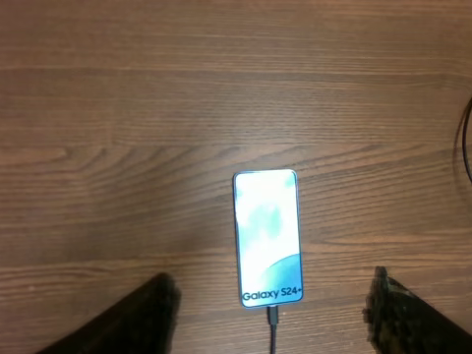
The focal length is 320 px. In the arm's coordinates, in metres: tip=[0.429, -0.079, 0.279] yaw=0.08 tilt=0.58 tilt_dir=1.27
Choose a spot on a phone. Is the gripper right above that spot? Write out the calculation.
Phone: pixel (265, 188)
Where the gripper would land: (219, 223)
Error right in the picture ≈ 0.053 m
Error up in the picture ≈ 0.042 m
Picture right, in the arm's axes = (cos(yaw), sin(yaw)) = (cos(0.08), sin(0.08)) = (0.997, 0.080)
Picture up, in the arm's axes = (-sin(yaw), cos(yaw)) = (-0.080, 0.997)
Move = error right × picture right + error up × picture up = 0.053 × (0.997, 0.080) + 0.042 × (-0.080, 0.997) = (0.049, 0.046) m
Target = tip + move = (0.429, -0.079) + (0.049, 0.046) = (0.478, -0.033) m
Length of the move = √(0.049² + 0.046²) = 0.067 m
Lined up (within 0.02 m)? 0.067 ≥ 0.02, so no
